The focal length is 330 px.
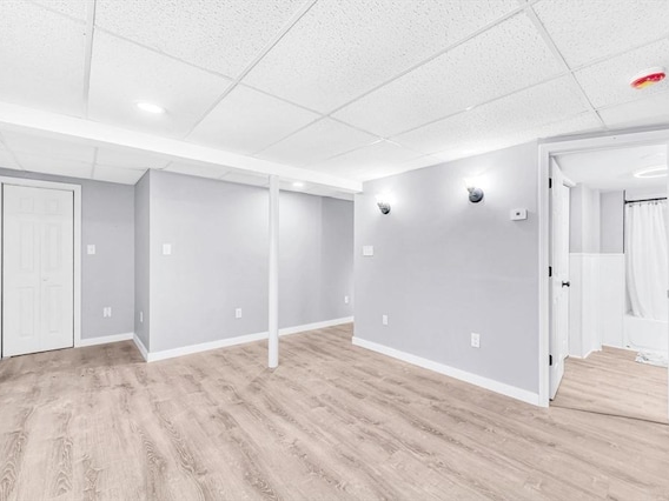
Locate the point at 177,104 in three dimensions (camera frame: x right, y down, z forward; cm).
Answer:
(-112, -105, 240)

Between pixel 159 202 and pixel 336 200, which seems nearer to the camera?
pixel 159 202

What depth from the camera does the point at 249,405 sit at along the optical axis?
9.50ft

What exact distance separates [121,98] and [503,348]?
3.76 metres

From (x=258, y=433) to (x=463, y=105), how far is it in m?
2.80

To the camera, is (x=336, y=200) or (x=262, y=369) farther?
(x=336, y=200)

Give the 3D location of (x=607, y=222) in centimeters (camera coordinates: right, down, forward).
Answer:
(421, -42, 492)

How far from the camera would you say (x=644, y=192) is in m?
4.69

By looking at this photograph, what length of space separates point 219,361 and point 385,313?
216 cm

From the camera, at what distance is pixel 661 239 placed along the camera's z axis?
4481 mm

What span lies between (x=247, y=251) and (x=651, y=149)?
4.75 m

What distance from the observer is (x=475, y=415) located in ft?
8.72

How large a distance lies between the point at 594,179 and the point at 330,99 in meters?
3.86

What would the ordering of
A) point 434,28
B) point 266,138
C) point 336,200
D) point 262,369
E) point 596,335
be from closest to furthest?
1. point 434,28
2. point 266,138
3. point 262,369
4. point 596,335
5. point 336,200

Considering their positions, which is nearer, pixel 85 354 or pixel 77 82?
pixel 77 82

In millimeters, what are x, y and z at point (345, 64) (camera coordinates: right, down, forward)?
(66, -1043, 1834)

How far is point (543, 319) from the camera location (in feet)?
9.29

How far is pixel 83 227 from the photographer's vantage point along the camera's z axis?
15.5 feet

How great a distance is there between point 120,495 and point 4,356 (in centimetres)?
378

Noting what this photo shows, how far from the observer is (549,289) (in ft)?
9.38

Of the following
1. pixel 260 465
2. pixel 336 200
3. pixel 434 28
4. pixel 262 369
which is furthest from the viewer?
pixel 336 200

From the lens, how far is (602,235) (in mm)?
4946

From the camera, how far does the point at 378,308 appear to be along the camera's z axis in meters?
4.44
